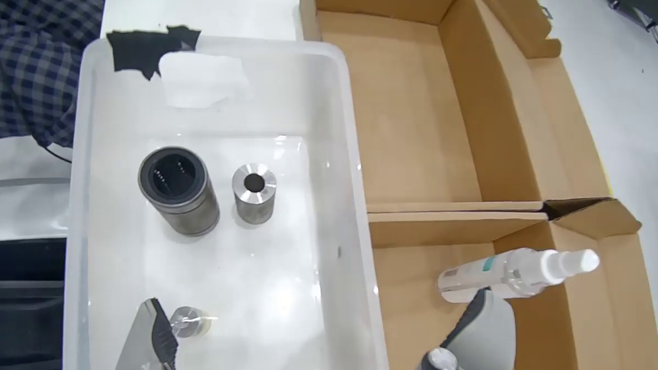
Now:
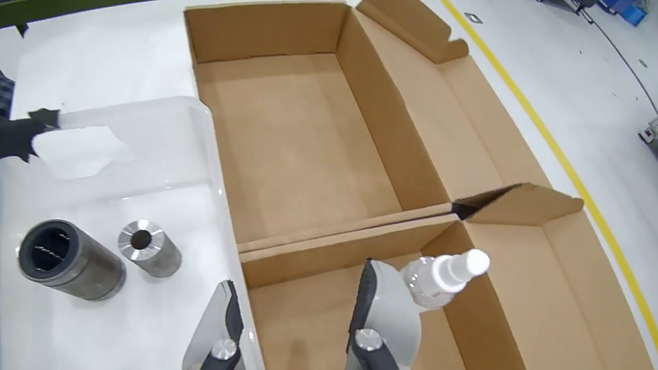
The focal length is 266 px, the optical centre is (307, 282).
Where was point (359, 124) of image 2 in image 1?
[453, 105]
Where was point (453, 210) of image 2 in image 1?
[543, 209]
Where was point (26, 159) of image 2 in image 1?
[149, 77]
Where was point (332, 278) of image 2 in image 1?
[410, 253]
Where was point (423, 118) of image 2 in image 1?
[525, 114]
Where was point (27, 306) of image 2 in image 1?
[120, 230]
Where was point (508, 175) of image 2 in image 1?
[574, 184]
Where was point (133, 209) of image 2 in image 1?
[231, 151]
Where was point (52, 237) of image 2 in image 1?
[172, 164]
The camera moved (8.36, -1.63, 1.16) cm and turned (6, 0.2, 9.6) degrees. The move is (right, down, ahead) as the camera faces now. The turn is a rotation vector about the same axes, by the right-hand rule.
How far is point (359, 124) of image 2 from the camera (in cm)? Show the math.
Same point in image 1: (453, 105)
Lens distortion: too large to triangulate
Depth ≈ 34.9 cm
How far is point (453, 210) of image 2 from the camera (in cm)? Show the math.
Same point in image 1: (543, 209)
Lens distortion: too large to triangulate
Depth ≈ 25.1 cm
